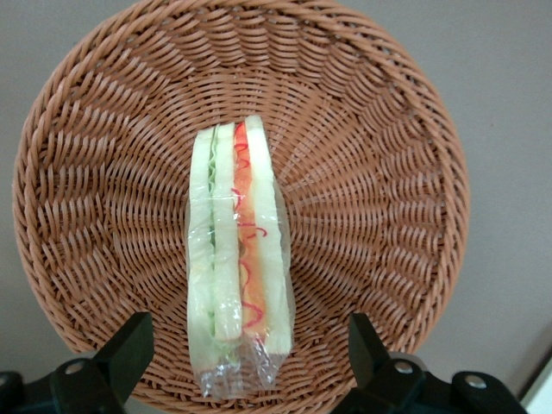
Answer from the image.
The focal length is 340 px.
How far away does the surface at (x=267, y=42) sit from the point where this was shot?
Around 21.6 centimeters.

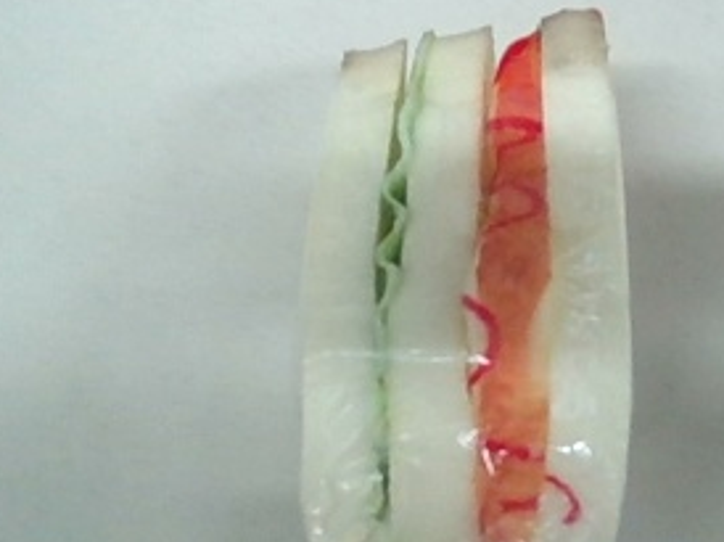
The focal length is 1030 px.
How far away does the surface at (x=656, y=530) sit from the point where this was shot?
Around 25.2 centimeters.

